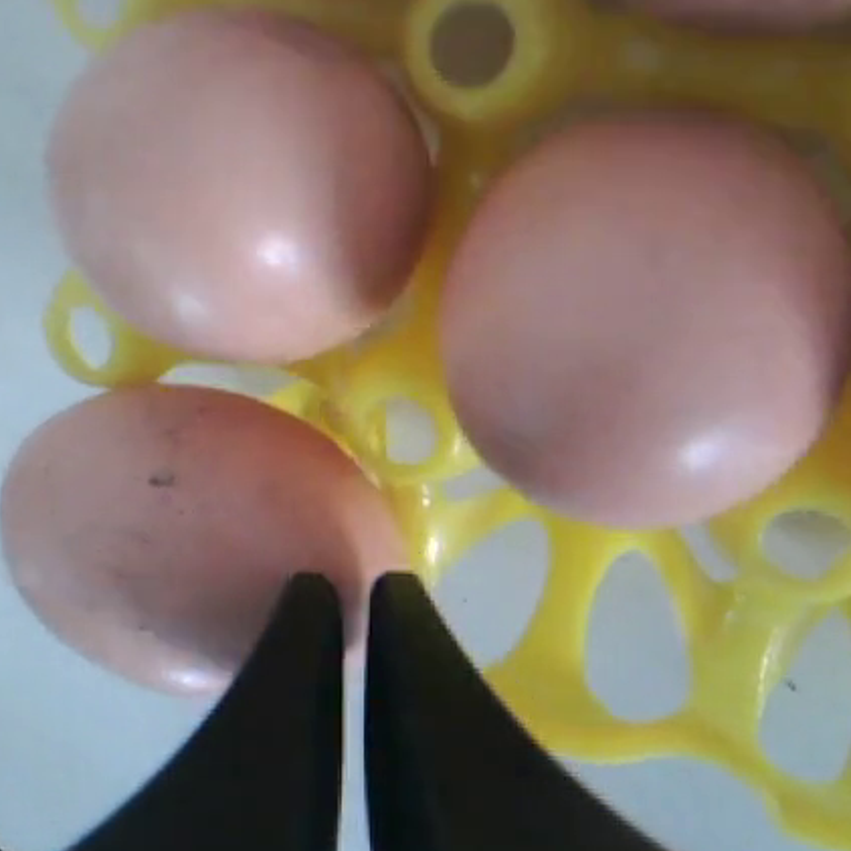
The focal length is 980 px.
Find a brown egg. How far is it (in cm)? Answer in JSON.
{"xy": [239, 162], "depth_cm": 10.1}
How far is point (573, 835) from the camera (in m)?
0.069
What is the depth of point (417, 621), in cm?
10.4
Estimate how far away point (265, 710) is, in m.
0.086
